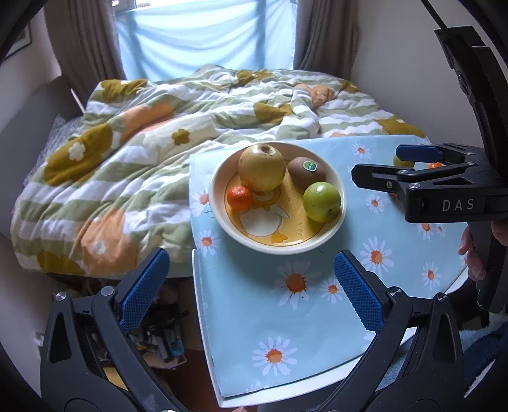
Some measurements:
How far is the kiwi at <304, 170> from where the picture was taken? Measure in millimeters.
284 mm.

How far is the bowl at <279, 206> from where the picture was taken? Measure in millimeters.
287 mm.

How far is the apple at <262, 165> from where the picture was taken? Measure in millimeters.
263 mm.

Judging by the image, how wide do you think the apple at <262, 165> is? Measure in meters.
0.068 m.

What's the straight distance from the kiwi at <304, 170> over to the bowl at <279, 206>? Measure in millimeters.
65 mm.

